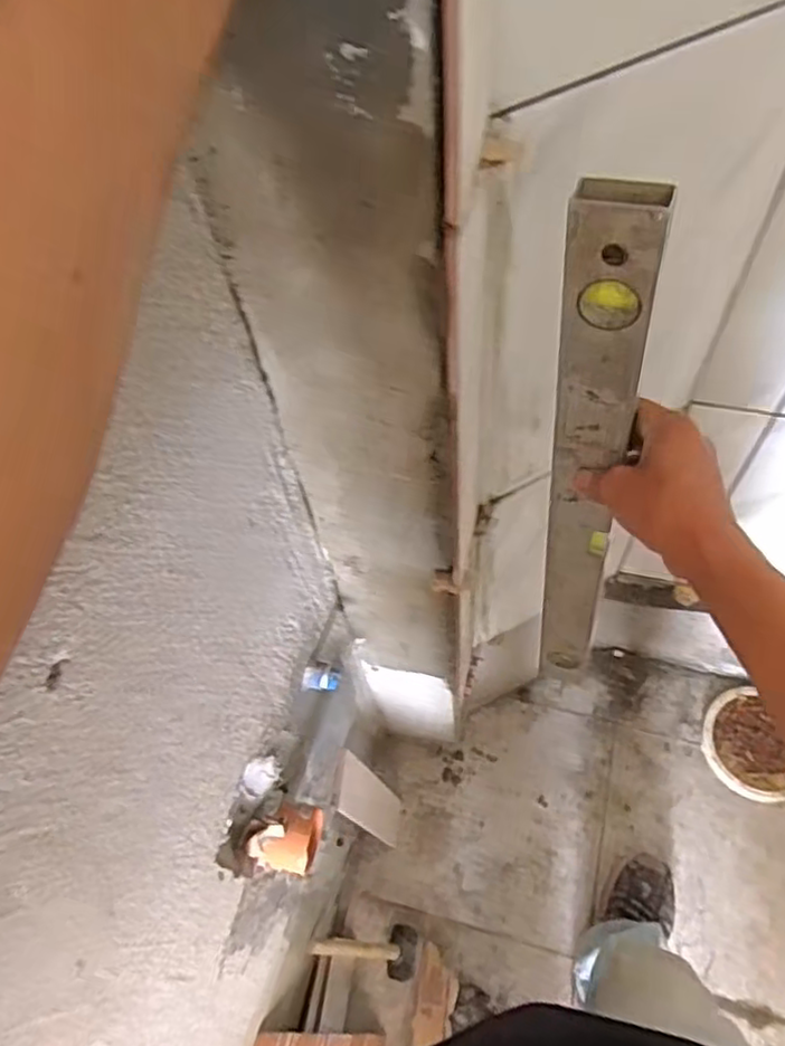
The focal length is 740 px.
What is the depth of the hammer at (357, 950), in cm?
113.9
